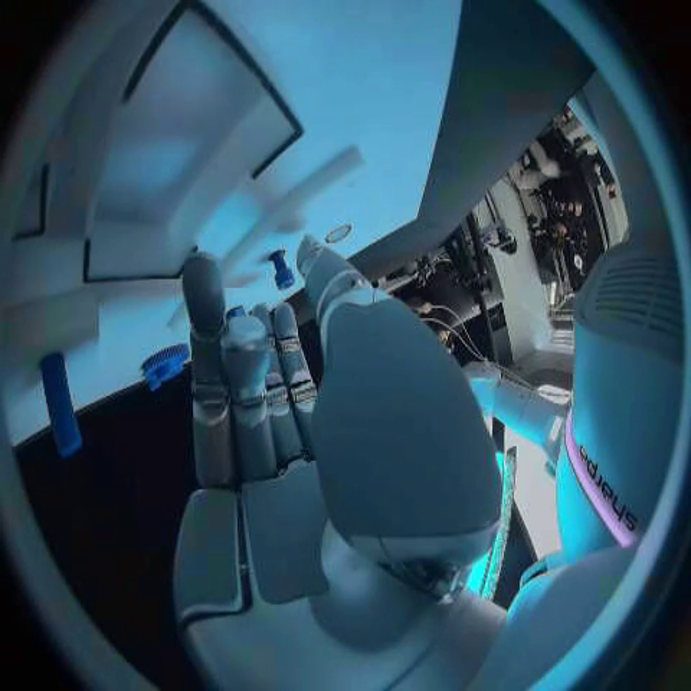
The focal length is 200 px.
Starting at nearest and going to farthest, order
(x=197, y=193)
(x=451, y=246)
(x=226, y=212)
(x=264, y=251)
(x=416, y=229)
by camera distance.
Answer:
(x=197, y=193), (x=226, y=212), (x=264, y=251), (x=416, y=229), (x=451, y=246)

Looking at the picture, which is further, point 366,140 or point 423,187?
point 423,187

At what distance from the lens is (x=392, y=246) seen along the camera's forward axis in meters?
0.314

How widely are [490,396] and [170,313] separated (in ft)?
1.994

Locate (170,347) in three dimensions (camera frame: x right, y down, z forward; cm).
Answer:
(-19.3, 0.3, 16.7)

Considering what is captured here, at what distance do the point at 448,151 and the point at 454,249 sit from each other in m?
0.558

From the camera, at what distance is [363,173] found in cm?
9.6

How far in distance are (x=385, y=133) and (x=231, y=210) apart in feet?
0.260

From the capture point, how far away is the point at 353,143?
72 millimetres

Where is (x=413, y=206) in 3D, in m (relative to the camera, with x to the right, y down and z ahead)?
(0.077, -0.117, 0.177)

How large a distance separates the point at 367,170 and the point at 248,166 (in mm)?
79

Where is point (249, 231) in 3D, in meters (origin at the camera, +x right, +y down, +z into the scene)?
(-0.050, -0.049, 0.091)

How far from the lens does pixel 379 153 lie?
85 mm

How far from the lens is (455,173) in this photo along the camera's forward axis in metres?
0.137

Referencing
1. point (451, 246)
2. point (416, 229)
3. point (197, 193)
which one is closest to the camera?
point (197, 193)

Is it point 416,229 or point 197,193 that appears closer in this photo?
point 197,193

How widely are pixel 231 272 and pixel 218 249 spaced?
0.095ft

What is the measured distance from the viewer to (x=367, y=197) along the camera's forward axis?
0.410 ft

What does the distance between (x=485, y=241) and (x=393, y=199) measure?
4.957 feet

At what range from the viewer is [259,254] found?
0.116 meters

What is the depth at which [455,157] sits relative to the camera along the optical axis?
0.111 meters

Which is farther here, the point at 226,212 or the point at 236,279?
the point at 236,279

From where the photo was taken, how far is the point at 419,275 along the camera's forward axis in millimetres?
1418
